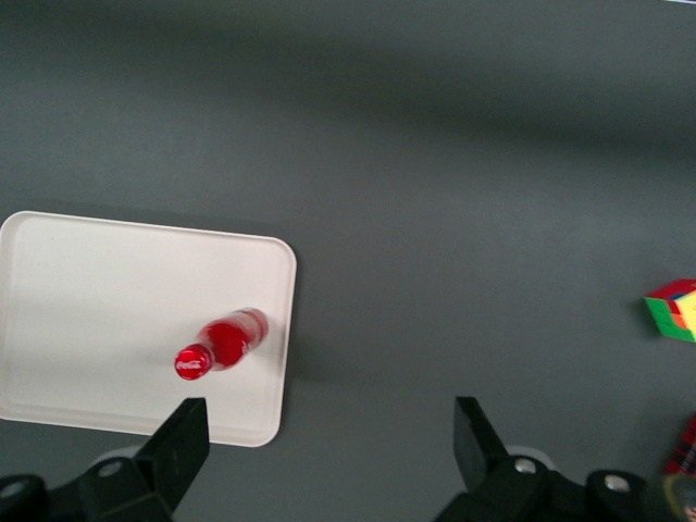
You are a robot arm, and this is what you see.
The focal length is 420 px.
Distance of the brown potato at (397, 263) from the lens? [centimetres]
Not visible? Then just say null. null
Find the tray and give the pixel. Not visible? Then just say null. (97, 314)
depth of the surface at (120, 232)
[centimetres] 53.7 cm.
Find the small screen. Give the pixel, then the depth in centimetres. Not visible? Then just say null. null
